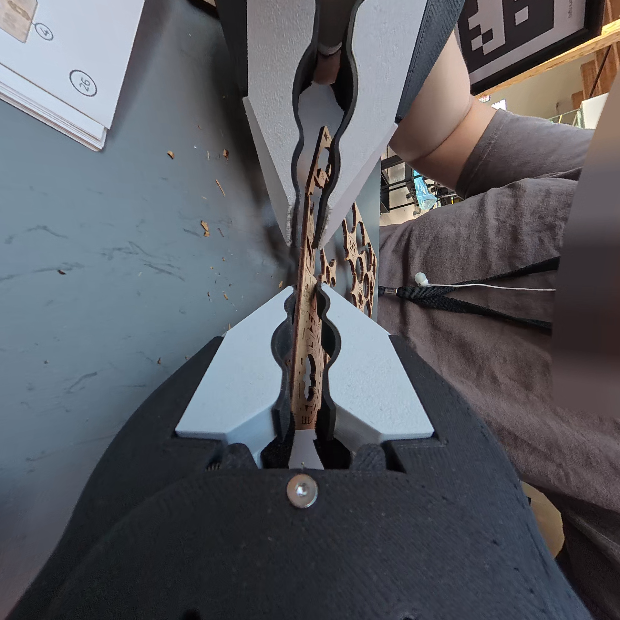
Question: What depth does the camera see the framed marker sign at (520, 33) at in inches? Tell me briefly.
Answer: Depth: 21.0 inches.

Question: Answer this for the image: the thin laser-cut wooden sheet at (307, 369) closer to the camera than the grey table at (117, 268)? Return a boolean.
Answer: False

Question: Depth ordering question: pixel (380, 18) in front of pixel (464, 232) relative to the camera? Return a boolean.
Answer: True

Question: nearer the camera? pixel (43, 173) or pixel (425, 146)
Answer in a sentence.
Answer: I'd say pixel (43, 173).

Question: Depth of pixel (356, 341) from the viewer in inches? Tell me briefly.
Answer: 3.6 inches from the camera.

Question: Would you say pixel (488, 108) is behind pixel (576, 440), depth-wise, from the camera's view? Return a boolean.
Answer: True

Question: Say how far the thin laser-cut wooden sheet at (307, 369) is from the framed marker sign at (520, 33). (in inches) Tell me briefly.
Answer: Close to 33.0 inches.

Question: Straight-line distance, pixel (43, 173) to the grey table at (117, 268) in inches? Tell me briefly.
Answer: About 1.2 inches, straight-line.

